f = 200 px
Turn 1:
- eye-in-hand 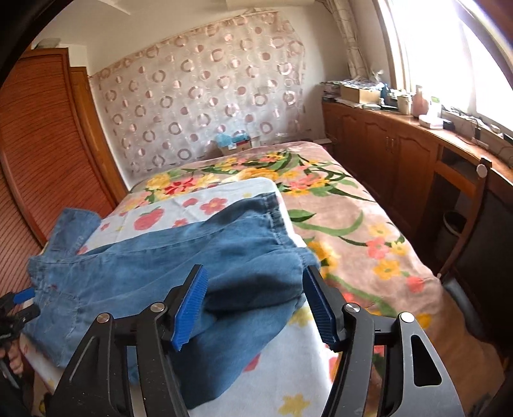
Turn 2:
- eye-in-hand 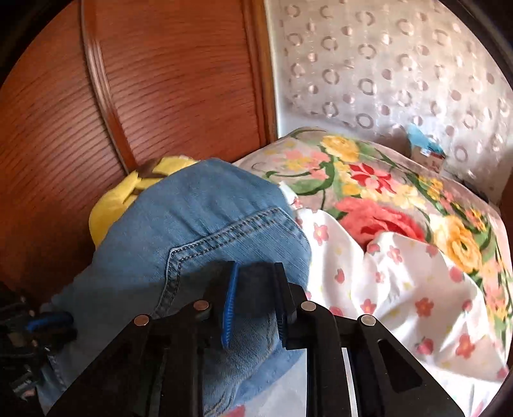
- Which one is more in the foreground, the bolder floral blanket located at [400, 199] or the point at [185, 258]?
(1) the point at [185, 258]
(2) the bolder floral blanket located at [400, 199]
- (1) the point at [185, 258]
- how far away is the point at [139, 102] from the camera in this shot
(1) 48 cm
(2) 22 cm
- (1) 48 cm
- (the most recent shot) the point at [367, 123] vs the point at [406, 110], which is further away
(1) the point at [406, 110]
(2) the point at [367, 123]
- (2) the point at [367, 123]
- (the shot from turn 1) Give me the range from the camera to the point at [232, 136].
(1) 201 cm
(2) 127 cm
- (1) 201 cm
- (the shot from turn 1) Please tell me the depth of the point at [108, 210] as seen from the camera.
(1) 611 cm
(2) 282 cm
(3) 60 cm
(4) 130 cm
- (4) 130 cm
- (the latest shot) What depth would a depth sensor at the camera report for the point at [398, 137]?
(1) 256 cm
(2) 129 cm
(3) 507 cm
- (2) 129 cm
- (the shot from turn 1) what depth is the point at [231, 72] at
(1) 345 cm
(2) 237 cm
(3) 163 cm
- (3) 163 cm
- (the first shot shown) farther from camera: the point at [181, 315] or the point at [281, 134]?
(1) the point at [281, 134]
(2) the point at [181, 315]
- (1) the point at [281, 134]
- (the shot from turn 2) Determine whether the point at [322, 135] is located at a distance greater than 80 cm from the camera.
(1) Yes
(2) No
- (1) Yes
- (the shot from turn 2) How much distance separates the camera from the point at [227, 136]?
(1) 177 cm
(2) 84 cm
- (2) 84 cm
